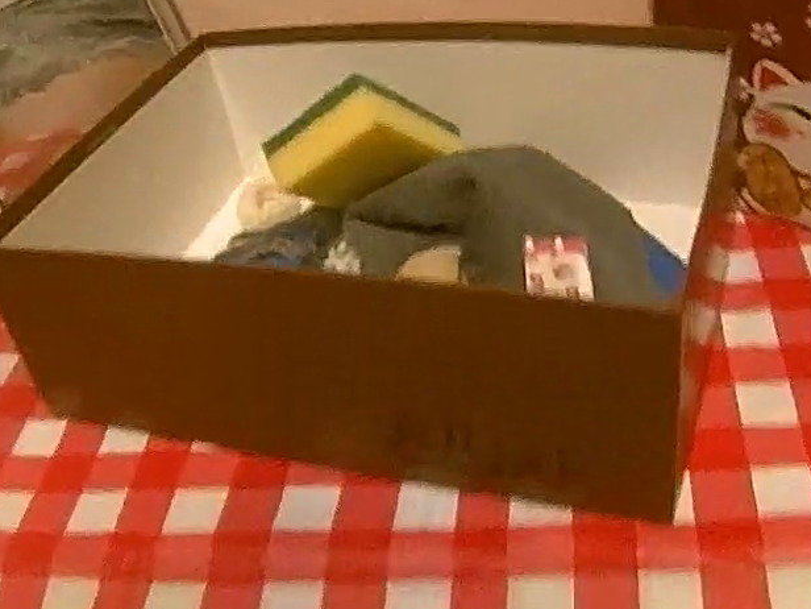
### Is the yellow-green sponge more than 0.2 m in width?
no

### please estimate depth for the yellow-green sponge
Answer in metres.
0.490 m

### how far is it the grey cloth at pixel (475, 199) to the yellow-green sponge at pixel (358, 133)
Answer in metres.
0.069 m

